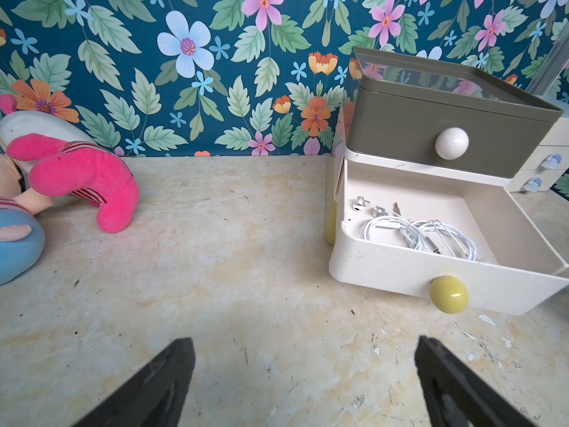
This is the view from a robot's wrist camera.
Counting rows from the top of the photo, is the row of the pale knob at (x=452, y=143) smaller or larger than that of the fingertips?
smaller
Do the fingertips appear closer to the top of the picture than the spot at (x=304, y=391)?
yes
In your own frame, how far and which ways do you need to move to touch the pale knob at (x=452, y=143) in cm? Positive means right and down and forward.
(13.9, -4.2, 17.3)
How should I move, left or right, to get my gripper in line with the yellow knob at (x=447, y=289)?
right
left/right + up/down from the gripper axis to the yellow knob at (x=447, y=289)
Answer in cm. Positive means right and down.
(11.3, 5.1)
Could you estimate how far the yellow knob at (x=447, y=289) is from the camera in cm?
19.5
